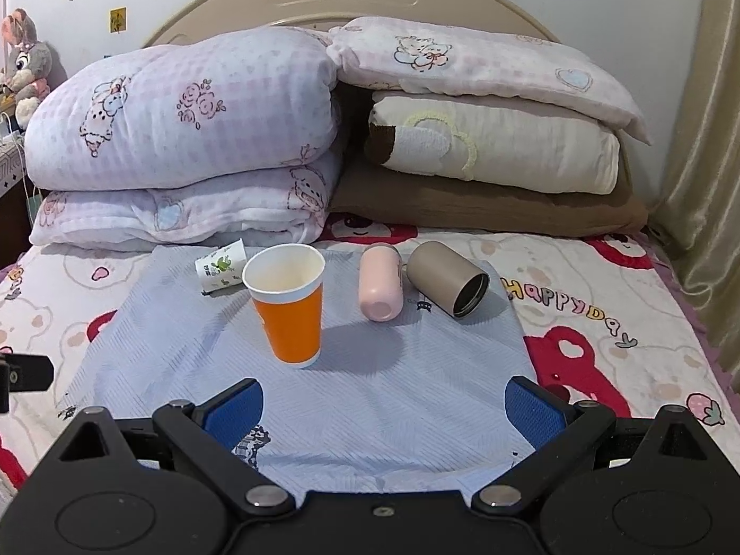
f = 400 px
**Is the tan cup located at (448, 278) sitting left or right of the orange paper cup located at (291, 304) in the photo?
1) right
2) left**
1

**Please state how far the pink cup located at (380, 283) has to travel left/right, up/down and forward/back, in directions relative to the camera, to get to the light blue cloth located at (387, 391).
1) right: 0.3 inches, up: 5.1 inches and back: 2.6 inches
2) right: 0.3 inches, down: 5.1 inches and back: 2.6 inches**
2

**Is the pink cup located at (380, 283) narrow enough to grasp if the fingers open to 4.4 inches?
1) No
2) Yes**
2

